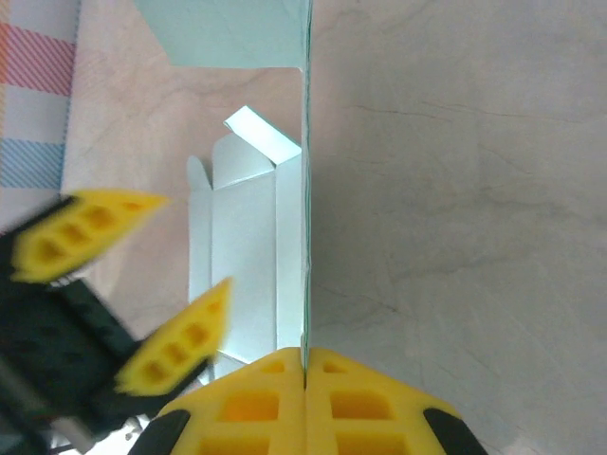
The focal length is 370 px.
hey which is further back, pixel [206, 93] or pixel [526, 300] pixel [206, 93]
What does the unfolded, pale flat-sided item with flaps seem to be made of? Thin cardboard
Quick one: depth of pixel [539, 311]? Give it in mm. 170
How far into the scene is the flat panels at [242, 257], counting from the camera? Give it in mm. 299
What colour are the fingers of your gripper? Yellow
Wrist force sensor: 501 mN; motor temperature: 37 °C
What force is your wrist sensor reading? 501 mN
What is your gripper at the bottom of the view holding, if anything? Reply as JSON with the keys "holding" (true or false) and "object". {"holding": true, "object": "edge of a thin, pale cardboard panel"}
